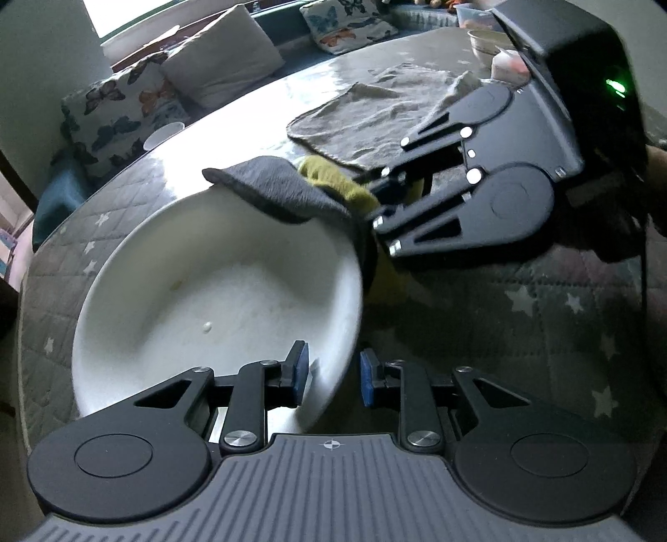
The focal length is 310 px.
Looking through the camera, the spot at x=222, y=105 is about 131.2 cm away.
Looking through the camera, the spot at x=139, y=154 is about 122.8 cm away.
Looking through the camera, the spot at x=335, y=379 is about 12.8 cm away.
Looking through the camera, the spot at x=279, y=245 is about 20.5 cm away.
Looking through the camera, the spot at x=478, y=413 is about 6.6 cm away.
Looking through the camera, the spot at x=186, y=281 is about 21.4 cm away.
